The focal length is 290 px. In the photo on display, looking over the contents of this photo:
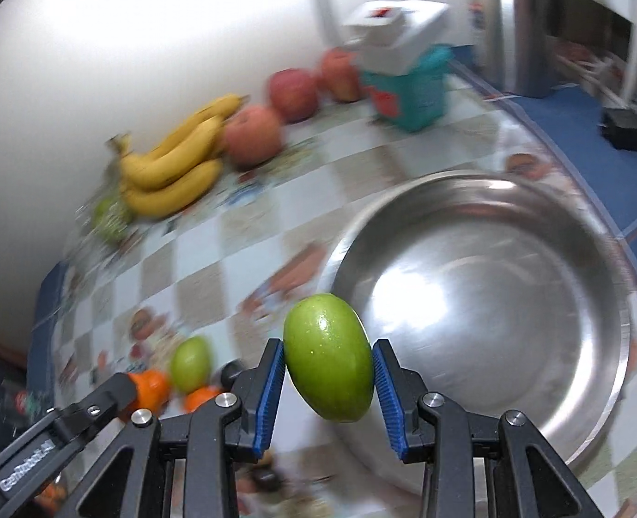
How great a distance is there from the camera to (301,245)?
0.25m

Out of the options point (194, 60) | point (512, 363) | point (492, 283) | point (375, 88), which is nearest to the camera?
point (512, 363)

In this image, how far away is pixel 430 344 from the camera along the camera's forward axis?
7.09 inches

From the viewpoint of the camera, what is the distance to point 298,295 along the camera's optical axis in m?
0.23

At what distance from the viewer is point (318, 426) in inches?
7.03

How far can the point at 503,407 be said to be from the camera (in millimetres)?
142

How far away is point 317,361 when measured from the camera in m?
0.10

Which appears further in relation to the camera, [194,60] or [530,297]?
[194,60]

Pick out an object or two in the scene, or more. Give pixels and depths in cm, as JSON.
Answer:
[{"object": "smooth green oval fruit", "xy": [328, 356], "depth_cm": 10.2}]

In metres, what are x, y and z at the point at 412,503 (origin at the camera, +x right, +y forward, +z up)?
(0.063, 0.130, -0.164)

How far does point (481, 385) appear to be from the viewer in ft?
0.51

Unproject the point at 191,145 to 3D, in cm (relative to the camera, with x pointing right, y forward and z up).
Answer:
(-15.4, 29.9, 13.9)

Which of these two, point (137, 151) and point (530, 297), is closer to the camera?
point (530, 297)

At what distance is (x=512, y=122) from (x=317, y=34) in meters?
0.29

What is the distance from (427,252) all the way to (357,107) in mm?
225

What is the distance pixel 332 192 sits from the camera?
266 mm

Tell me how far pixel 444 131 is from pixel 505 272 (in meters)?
0.17

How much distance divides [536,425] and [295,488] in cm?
18.0
